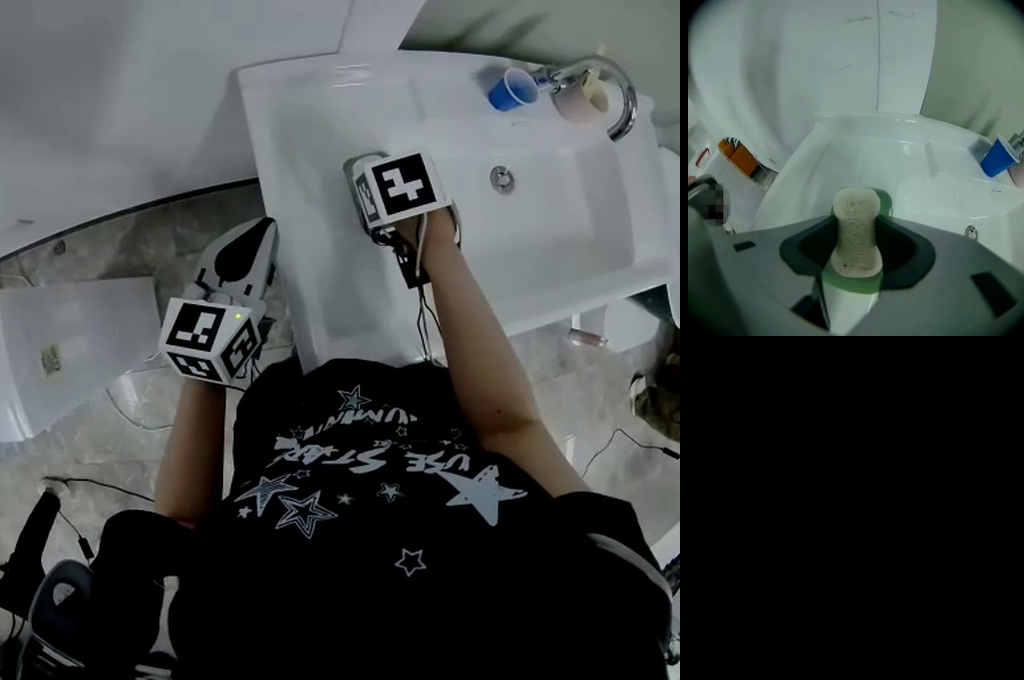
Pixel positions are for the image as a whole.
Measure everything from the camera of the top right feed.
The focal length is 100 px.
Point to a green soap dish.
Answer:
[853, 284]

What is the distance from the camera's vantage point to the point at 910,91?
0.153m

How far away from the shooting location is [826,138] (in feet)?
0.772

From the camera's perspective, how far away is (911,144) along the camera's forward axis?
0.668 feet

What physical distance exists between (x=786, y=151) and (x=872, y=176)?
0.602 meters

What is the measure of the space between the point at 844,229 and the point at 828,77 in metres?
0.291

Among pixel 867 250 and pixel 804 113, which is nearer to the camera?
pixel 867 250

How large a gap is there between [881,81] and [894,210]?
0.770 feet

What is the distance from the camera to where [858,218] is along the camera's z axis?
9.8cm

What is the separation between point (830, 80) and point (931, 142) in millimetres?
276

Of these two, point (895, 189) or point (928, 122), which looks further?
point (928, 122)

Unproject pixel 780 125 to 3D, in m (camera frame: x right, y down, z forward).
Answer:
(-0.336, -0.192, 0.356)

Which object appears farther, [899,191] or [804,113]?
[804,113]

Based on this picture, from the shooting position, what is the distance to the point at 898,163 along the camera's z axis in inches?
6.97

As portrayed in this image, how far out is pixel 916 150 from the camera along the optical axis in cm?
19.3

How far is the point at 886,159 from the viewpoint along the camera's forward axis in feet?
0.615

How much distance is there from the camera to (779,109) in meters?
0.289

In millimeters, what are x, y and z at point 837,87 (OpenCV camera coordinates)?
(-44, -190, 192)
